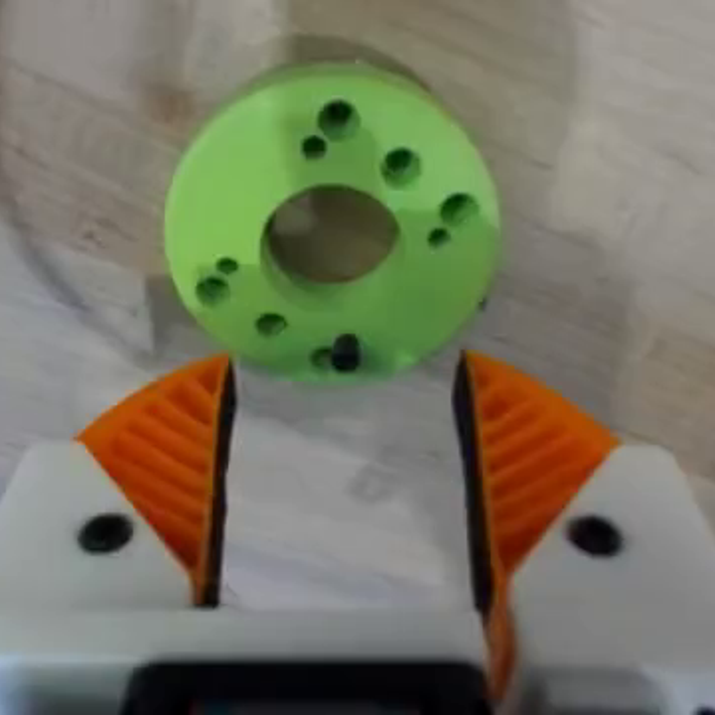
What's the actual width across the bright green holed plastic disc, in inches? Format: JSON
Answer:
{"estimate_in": 3.4}
